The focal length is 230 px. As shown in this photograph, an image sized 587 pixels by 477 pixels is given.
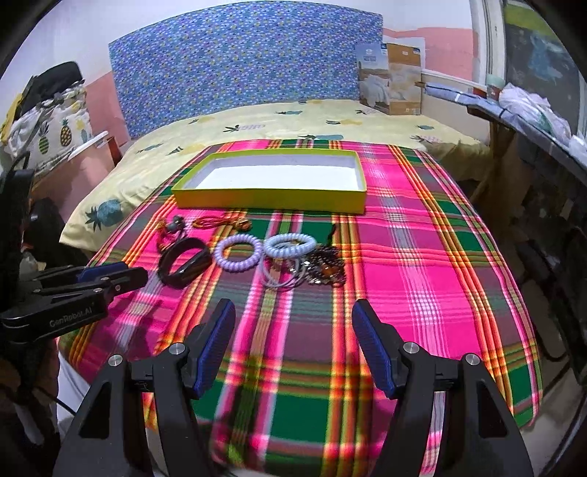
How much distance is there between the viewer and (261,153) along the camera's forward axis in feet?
1.298

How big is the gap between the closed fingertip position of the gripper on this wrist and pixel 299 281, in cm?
8.1

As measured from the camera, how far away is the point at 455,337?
0.486ft

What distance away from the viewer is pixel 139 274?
6.49 inches

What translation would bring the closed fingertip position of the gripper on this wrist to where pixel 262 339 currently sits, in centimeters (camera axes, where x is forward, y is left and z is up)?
(3.8, 2.5, -3.7)

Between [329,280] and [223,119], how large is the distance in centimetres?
129.7

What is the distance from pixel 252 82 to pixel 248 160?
1235mm

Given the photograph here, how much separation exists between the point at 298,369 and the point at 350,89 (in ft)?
5.988

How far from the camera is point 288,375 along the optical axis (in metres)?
0.144

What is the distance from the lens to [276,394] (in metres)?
0.133

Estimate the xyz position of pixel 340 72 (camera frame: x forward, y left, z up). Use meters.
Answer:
(1.261, -0.352, 1.274)

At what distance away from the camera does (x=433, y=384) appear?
2.16 inches

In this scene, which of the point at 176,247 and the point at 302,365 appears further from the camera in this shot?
the point at 176,247

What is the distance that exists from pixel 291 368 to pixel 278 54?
5.460ft

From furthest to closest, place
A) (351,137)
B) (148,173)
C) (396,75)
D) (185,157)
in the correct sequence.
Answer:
(396,75), (351,137), (185,157), (148,173)

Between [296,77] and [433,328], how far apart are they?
64.76 inches

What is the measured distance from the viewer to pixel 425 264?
8.38 inches

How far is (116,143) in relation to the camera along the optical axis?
103.8 centimetres

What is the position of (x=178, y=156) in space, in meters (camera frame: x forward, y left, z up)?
(0.717, 0.421, 0.333)

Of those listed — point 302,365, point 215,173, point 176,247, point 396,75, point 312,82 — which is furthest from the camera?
point 312,82

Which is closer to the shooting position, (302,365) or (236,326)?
(302,365)

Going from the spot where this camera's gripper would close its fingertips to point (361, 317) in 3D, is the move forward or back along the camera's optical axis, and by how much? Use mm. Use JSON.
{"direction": "back", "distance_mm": 26}

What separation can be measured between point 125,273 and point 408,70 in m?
1.672

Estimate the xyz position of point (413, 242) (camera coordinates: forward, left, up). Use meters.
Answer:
(0.240, -0.143, 0.005)

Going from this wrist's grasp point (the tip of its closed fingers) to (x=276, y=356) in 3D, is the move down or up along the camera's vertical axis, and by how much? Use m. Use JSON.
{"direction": "down", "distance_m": 0.046}

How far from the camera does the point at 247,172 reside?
39.0 cm

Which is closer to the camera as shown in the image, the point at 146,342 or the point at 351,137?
the point at 146,342
